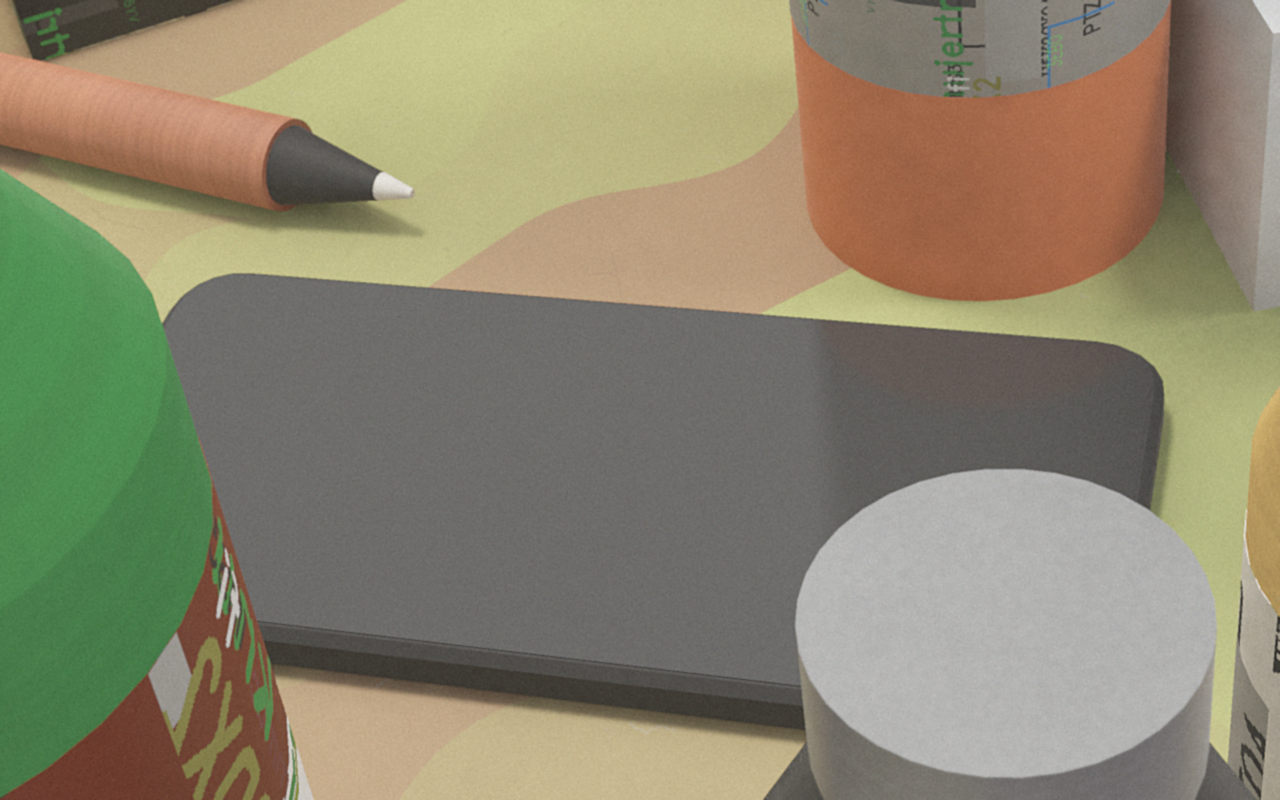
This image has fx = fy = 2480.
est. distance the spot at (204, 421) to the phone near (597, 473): 6.4 cm.
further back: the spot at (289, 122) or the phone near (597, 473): The spot at (289, 122).
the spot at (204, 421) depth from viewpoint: 38.5 cm.
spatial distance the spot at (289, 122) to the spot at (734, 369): 10.0 cm.
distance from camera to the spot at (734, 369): 38.0 cm.
